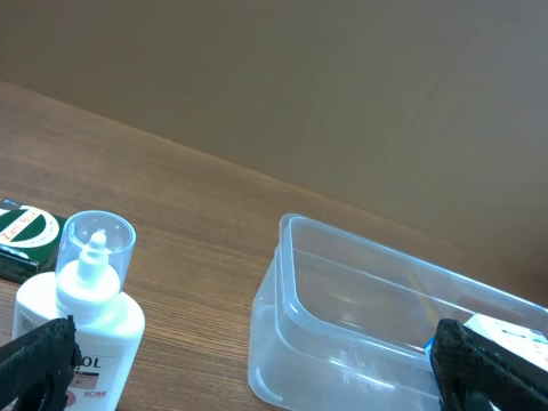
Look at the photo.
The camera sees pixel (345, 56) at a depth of 536 mm.
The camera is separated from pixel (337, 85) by 557 mm.
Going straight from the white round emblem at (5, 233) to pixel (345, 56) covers 469 mm.
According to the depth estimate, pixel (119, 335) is 166 mm from the camera.
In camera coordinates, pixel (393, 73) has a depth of 552 mm.
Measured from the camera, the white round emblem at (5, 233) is 271 mm away.
